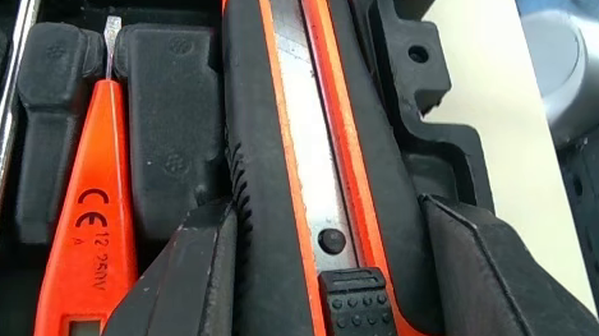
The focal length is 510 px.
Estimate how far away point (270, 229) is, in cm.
9.3
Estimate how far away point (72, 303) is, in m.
0.088
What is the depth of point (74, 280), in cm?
9.0
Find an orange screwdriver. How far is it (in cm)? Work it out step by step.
Location: (91, 274)
Opposite edges: (52, 250), (136, 271)
Apparent size = √((136 - 52)² + (271 - 250)²) = 87 px
Real size ≈ 1.6 cm
Distance = focal length · real size / apparent size = 510 · 1.6 / 87 = 9.4 cm
